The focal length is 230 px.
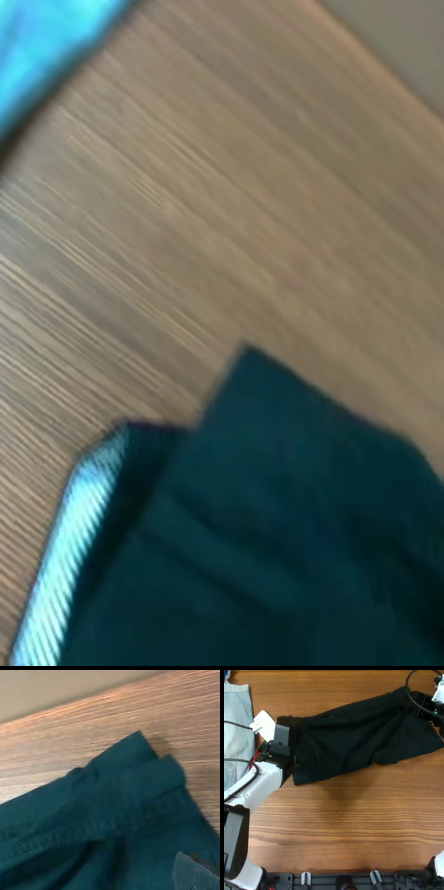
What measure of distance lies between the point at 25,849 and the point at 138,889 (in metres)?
0.109

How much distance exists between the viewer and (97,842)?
0.707 ft

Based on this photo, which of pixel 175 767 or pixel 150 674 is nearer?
pixel 175 767

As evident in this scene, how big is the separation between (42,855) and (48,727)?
16.7cm

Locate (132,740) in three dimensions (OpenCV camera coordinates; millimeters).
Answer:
(20, -38, 232)

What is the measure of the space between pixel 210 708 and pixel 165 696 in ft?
0.154

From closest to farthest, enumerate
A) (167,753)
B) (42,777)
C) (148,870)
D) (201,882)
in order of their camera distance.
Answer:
(201,882) → (148,870) → (167,753) → (42,777)

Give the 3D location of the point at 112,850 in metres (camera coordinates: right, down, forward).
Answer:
(0.001, 0.062, 0.210)

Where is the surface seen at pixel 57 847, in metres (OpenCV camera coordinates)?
(-0.049, 0.064, 0.217)

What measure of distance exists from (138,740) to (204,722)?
0.063m

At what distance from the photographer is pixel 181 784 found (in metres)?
0.204

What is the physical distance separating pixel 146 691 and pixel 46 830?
0.187 metres

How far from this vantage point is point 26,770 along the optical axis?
0.287 m

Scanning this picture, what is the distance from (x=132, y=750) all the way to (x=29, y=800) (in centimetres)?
12.2

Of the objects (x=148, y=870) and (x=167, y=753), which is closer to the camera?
(x=148, y=870)

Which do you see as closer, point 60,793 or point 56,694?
point 60,793

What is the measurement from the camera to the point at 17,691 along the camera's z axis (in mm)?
284

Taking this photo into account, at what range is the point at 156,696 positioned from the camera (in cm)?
26.5

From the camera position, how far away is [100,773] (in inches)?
9.20

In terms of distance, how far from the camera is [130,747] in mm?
230

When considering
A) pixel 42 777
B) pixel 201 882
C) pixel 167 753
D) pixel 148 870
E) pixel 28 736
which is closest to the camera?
pixel 201 882

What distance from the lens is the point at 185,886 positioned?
0.310 ft

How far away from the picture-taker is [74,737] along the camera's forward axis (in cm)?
28.1
